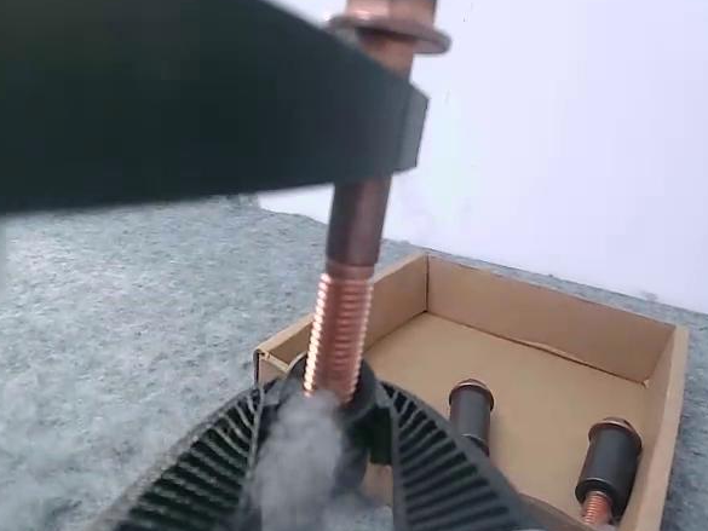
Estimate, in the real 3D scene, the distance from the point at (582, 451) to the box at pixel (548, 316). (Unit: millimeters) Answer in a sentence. Measured in 3D, the distance from the point at (582, 451) to the box at pixel (548, 316) is 85 mm.
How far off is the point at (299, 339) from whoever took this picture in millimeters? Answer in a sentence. From the viewpoint of this photo, the point at (299, 339) is 239 mm away.
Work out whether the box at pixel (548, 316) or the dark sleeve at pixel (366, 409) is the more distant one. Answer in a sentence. From the camera's viewpoint, the farther of the box at pixel (548, 316) and the dark sleeve at pixel (366, 409) is the box.
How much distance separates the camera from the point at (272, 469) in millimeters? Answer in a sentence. The point at (272, 469) is at a depth of 95 mm.
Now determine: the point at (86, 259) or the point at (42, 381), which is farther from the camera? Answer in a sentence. Of the point at (86, 259) and the point at (42, 381), the one sitting further away is the point at (86, 259).
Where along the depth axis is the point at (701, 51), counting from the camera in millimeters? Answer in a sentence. From the lens, the point at (701, 51) is about 328 mm away.
